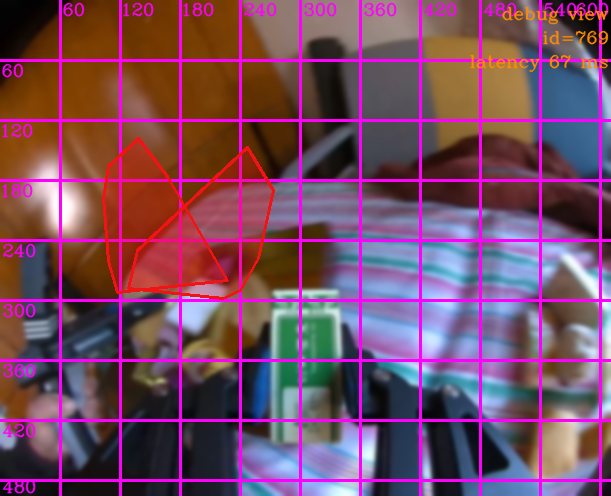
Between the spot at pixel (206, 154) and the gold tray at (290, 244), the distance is 823 millimetres.
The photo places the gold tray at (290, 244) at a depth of 366 millimetres.
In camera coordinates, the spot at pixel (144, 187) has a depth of 724 millimetres.
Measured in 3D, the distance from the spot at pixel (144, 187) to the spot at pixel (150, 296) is 786 millimetres.
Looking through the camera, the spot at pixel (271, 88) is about 1042 millimetres away.
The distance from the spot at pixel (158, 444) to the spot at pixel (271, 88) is 1471 millimetres.
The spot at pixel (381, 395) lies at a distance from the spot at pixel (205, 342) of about 256 millimetres.
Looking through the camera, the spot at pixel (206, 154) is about 898 millimetres away.
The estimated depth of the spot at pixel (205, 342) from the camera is 268 millimetres.
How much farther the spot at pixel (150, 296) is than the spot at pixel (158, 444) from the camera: 153 millimetres.
